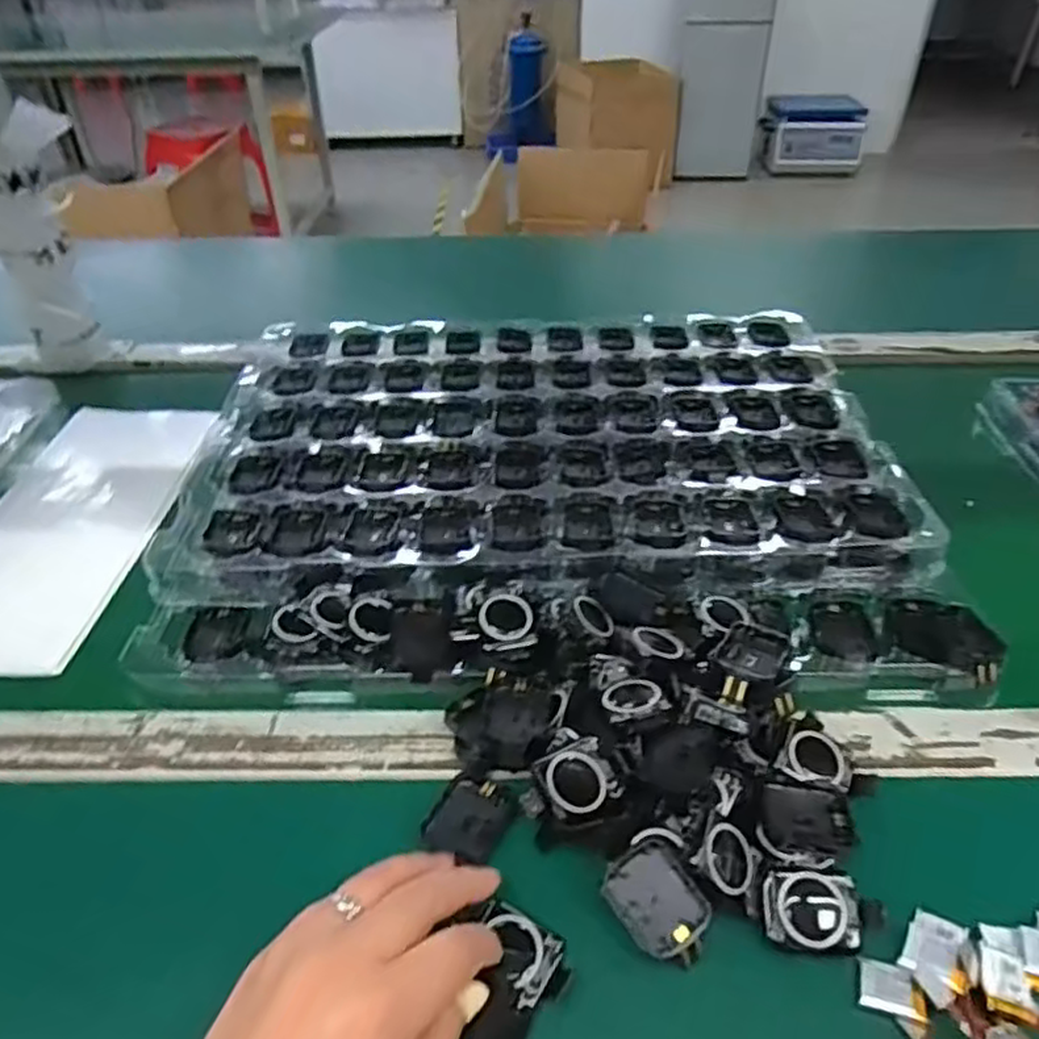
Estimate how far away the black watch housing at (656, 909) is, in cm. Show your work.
Opposite edges: (621, 855), (696, 958)
Physical size ≈ 5.4 cm
Apparent size = √((696 − 621)² + (958 − 855)²) = 127 px
Focal length ≈ 760 px
Depth = focal length × physical size / apparent size = 760 × 5.4 / 127 = 32.3 cm
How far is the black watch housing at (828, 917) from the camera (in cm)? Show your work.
Opposite edges: (760, 911), (882, 911)
Physical size ≈ 5.3 cm
Apparent size = 882 − 760 = 122 px
Depth = focal length × physical size / apparent size = 760 × 5.3 / 122 = 33.0 cm
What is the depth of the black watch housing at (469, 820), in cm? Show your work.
Opposite edges: (503, 784), (456, 861)
Physical size ≈ 4.4 cm
Apparent size = √((503 − 456)² + (861 − 784)²) = 90 px
Depth = focal length × physical size / apparent size = 760 × 4.4 / 90 = 37.2 cm
